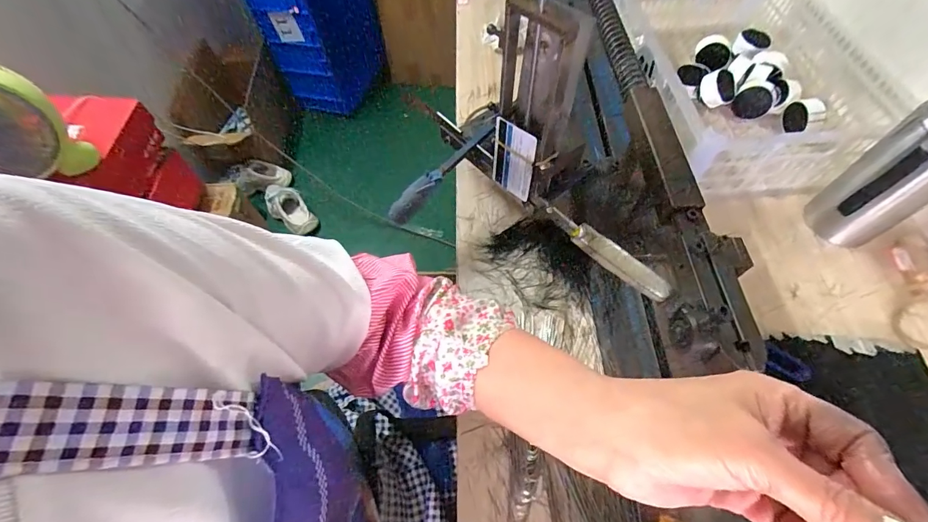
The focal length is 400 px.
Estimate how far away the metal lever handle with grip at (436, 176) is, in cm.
48.8
